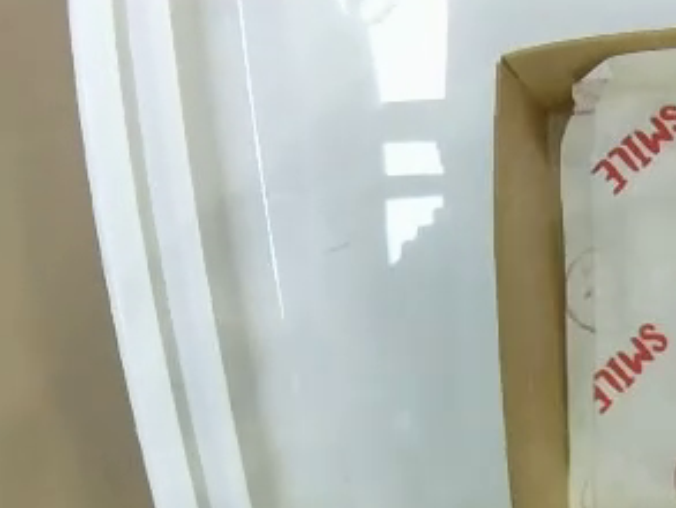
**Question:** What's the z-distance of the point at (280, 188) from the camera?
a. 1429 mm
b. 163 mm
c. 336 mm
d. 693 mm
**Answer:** b

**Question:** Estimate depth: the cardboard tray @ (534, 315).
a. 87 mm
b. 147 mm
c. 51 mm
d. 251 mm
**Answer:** b

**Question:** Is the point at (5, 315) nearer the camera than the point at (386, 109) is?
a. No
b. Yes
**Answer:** a

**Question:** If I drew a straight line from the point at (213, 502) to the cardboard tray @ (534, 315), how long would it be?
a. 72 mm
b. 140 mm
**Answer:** a

